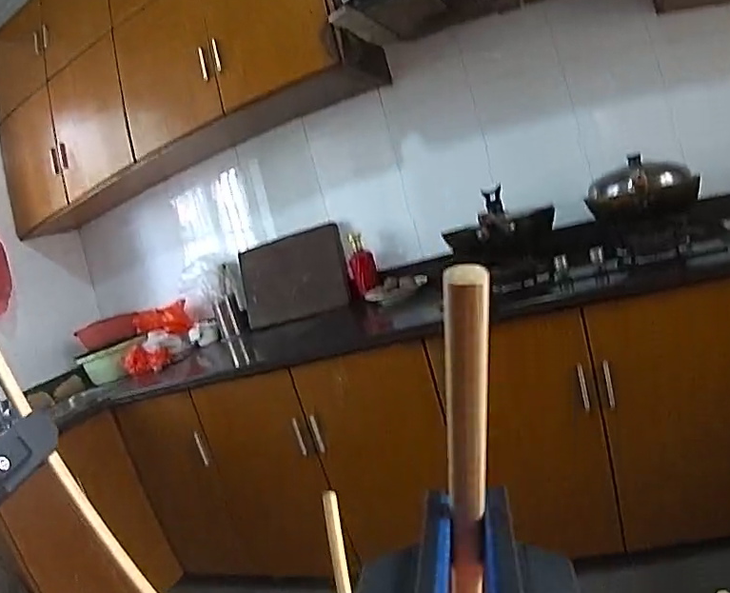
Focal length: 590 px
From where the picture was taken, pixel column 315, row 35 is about 1.55 m away.
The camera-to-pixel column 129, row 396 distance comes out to 1.80 m.
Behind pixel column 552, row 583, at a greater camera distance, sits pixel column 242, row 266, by 2.07 m.
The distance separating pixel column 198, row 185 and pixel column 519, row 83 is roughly 1.27 m.
